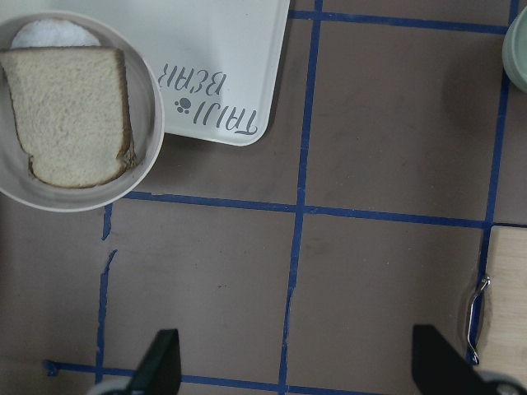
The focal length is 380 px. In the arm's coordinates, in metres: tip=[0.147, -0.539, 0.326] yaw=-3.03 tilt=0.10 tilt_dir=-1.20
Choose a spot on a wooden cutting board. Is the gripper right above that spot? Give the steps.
Wooden cutting board: pixel (502, 345)
Going straight down, the gripper lands at: (282, 239)
Gap right in the image ≈ 0.271 m
Gap up in the image ≈ -0.138 m
Image right, in the arm's axes = (cos(yaw), sin(yaw)) = (cos(-3.03), sin(-3.03)) = (-0.994, -0.111)
Image up, in the arm's axes = (-sin(yaw), cos(yaw)) = (0.111, -0.994)
Move = gap right · image right + gap up · image up = 0.271 · (-0.994, -0.111) + (-0.138) · (0.111, -0.994) = (-0.285, 0.107) m
New position = tip + move = (0.147, -0.539) + (-0.285, 0.107) = (-0.138, -0.432) m
Length of the move = √((-0.285)² + 0.107²) = 0.304 m
Lined up (within 0.02 m)? 0.304 ≥ 0.02, so no
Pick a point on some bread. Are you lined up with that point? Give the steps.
Bread: pixel (68, 90)
Going straight down, the gripper lands at: (282, 239)
Gap right in the image ≈ -0.212 m
Gap up in the image ≈ 0.168 m
Image right, in the arm's axes = (cos(yaw), sin(yaw)) = (cos(-3.03), sin(-3.03)) = (-0.994, -0.111)
Image up, in the arm's axes = (-sin(yaw), cos(yaw)) = (0.111, -0.994)
Move = gap right · image right + gap up · image up = -0.212 · (-0.994, -0.111) + 0.168 · (0.111, -0.994) = (0.229, -0.143) m
New position = tip + move = (0.147, -0.539) + (0.229, -0.143) = (0.376, -0.682) m
Length of the move = √(0.229² + (-0.143)²) = 0.270 m
Lined up (within 0.02 m)? 0.270 ≥ 0.02, so no
